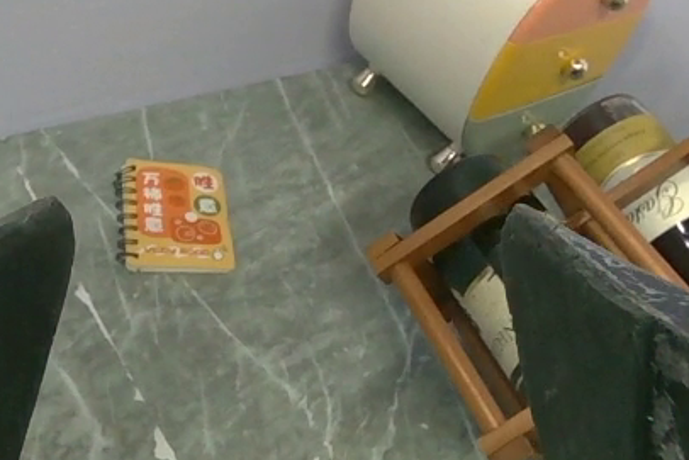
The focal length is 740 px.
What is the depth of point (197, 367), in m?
0.485
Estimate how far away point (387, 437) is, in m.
0.487
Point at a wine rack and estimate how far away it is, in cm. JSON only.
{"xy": [503, 440], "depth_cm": 32.7}
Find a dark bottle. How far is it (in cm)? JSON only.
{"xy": [683, 218], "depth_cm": 47.0}
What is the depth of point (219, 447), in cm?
45.0
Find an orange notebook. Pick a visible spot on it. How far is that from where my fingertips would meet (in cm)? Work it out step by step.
Where the fingertips would meet: at (283, 216), depth: about 14.9 cm
Orange notebook: at (173, 214), depth: about 56.3 cm
Forward = object depth - fingertip depth = 56.3 - 14.9 = 41.4 cm
Right of the fingertips: about -10.1 cm
Down from the fingertips: about 4.7 cm
Straight-line distance = sqrt(forward^2 + right^2 + down^2) = sqrt(41.4^2 + (-10.1)^2 + 4.7^2) = 42.9 cm
